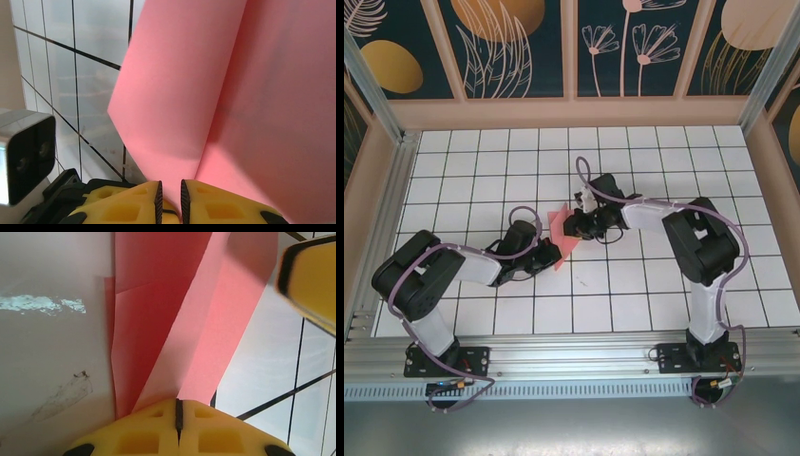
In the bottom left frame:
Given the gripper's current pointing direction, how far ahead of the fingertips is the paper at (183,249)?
roughly 0.014 m
